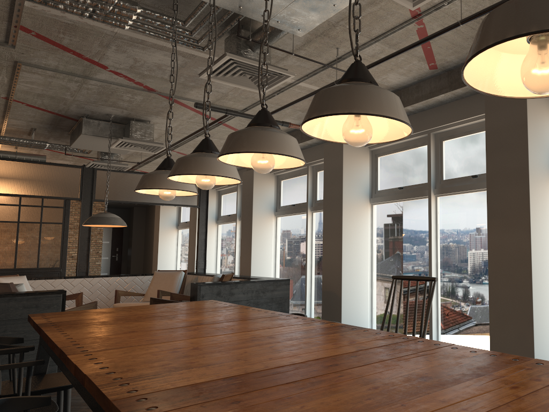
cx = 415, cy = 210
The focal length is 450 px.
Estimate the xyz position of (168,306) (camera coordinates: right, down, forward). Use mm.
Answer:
(-1804, 697, 3256)

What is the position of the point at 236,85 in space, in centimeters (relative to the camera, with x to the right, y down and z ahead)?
(-166, -116, 413)

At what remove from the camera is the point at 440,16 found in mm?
3690

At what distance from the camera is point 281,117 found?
252 inches

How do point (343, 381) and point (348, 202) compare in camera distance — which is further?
point (348, 202)

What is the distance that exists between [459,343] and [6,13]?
5.10 metres

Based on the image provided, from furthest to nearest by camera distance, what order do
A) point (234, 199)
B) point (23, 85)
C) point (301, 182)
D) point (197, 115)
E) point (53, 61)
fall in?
point (234, 199) > point (301, 182) > point (197, 115) > point (23, 85) > point (53, 61)

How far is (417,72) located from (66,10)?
299 cm

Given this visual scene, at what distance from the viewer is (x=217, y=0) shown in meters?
3.00

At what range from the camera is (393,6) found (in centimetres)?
353

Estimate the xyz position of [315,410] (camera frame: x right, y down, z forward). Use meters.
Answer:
(-0.24, 0.48, 1.07)

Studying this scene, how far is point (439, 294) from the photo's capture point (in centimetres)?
531

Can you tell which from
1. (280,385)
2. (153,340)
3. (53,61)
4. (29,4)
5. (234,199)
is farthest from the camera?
(234,199)

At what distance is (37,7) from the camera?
350cm

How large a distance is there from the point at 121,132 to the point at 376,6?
16.7 feet

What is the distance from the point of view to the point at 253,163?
188 centimetres

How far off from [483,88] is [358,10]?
2.87 m

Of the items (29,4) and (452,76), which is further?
(452,76)

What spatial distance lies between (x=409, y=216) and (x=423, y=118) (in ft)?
4.08

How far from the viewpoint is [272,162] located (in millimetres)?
1903

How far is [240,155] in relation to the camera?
6.59 ft

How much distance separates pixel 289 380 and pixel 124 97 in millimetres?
5621

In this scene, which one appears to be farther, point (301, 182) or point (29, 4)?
point (301, 182)
